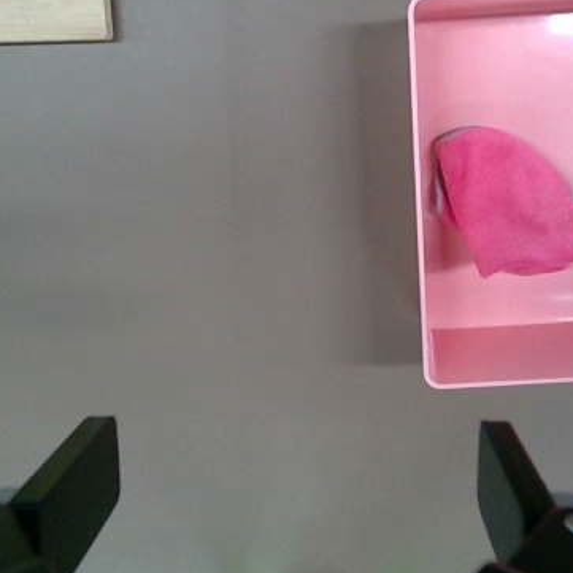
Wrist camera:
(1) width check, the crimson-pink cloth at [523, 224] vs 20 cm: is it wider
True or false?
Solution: False
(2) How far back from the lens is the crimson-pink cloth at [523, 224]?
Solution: 52 cm
